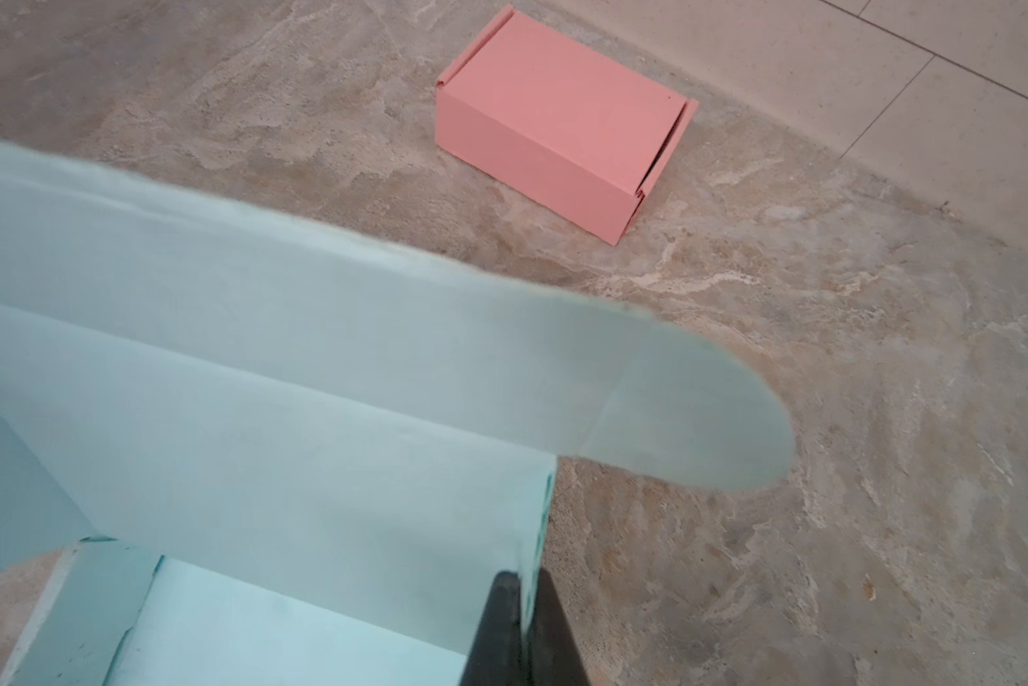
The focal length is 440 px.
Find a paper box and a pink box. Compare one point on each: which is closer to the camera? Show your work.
Paper box: pixel (217, 382), depth ~ 9.0 cm
Pink box: pixel (555, 119), depth ~ 29.1 cm
Comparison: 9.0 < 29.1
Closer: paper box
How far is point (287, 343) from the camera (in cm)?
7.3
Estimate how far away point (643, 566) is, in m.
0.229
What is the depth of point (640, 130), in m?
0.297
